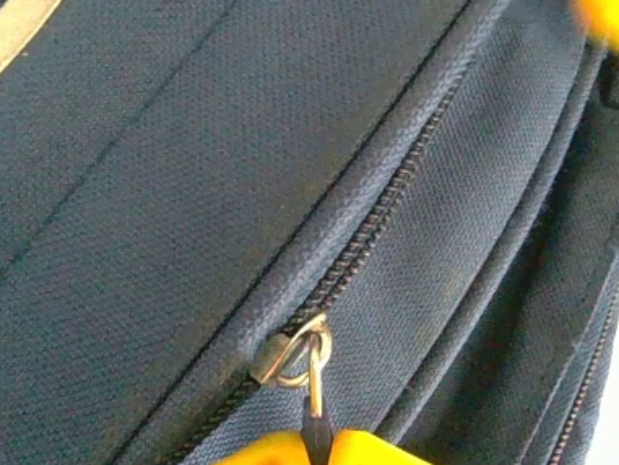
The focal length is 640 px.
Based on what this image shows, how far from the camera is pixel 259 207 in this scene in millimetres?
92

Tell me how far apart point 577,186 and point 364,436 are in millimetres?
106

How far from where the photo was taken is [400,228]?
0.12 metres

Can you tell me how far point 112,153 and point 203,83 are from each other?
1.8 centimetres

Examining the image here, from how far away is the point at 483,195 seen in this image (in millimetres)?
128

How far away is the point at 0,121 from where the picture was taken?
0.318 feet

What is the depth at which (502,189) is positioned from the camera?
0.13 metres

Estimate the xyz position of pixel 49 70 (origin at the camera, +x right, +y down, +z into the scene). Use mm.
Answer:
(-41, -25, 99)

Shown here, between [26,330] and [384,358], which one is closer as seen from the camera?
[26,330]

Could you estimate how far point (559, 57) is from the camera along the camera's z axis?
0.14m

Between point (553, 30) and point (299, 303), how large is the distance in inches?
3.48

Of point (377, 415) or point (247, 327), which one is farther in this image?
point (377, 415)

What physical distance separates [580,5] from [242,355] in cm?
9.3

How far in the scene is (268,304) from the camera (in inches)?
3.29

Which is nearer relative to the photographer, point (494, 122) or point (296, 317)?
point (296, 317)

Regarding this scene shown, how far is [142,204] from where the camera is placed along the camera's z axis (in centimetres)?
9.3

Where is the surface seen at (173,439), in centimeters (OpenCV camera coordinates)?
(-1.7, 2.6, 8.0)

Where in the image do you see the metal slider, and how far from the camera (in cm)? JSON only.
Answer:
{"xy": [296, 355], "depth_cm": 8.7}
